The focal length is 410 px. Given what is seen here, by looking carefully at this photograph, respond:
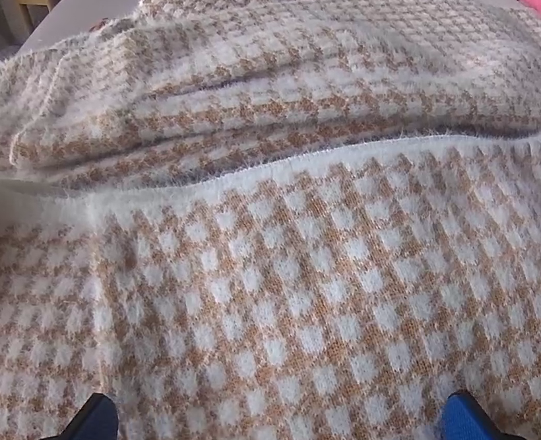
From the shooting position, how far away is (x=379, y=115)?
17.6cm

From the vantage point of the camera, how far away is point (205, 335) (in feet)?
0.428

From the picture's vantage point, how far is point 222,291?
0.137 metres

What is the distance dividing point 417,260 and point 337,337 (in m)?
0.038

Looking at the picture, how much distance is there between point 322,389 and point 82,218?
0.382 feet

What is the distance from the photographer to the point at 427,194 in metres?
0.146

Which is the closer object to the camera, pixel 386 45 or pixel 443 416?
pixel 443 416

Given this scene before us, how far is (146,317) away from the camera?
135 millimetres

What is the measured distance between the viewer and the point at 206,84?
0.199 m

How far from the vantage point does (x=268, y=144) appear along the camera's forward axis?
18.1 cm

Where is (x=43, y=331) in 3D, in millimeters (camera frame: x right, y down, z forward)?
(-87, 39, 133)

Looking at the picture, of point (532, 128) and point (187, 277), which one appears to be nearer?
point (187, 277)

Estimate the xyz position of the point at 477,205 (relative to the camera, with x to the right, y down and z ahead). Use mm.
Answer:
(81, -8, 145)

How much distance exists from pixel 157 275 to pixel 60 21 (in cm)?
42.5

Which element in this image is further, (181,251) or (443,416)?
(181,251)

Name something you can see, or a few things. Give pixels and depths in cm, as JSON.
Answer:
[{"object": "fuzzy tan-and-white houndstooth sweater", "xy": [278, 275], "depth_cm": 13.5}]

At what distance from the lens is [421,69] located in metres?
0.206

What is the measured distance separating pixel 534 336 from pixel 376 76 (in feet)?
0.452
